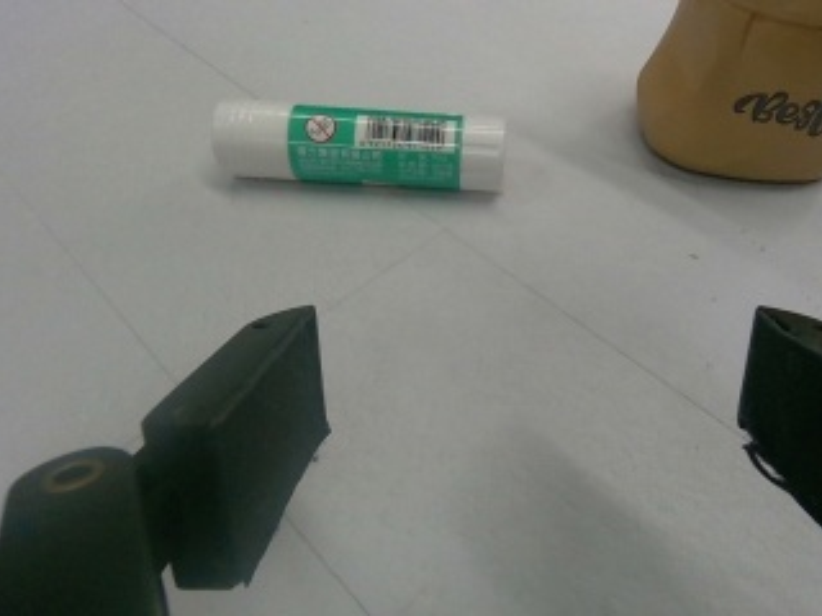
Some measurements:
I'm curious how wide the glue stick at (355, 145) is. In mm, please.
roughly 24mm
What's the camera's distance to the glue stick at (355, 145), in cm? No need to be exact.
roughly 18cm
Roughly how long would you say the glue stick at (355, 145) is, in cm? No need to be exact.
roughly 10cm
